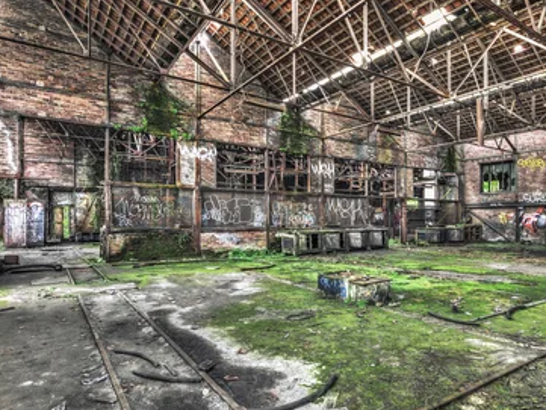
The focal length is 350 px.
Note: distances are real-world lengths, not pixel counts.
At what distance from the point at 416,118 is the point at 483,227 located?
7317 millimetres

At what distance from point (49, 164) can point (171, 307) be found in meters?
14.3

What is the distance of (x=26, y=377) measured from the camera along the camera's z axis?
3.58 metres

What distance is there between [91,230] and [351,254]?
14095mm

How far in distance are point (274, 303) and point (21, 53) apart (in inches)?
486

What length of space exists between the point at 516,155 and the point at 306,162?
11.6 m

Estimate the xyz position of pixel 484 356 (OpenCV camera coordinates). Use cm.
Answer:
(212, 151, 319)

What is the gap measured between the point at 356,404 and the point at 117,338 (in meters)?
3.10

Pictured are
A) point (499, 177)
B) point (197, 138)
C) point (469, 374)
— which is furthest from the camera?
point (499, 177)

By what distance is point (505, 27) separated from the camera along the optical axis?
8.36 metres

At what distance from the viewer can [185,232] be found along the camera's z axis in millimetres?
13036

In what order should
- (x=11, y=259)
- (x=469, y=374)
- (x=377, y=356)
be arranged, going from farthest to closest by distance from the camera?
1. (x=11, y=259)
2. (x=377, y=356)
3. (x=469, y=374)

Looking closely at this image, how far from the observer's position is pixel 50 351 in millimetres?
4238

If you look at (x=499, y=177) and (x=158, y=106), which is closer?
(x=158, y=106)

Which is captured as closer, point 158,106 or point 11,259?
point 11,259

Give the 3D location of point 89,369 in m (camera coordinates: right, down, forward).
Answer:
(-1.62, 1.52, 3.64)

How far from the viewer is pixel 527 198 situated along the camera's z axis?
16.5 m

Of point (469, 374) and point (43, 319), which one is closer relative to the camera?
point (469, 374)

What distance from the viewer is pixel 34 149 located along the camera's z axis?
1495cm

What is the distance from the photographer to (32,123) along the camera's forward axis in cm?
1495

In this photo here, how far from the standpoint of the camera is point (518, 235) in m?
16.8

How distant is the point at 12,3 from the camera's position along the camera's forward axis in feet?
44.6

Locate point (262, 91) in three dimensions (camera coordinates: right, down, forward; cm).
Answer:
(-25, -494, 1562)
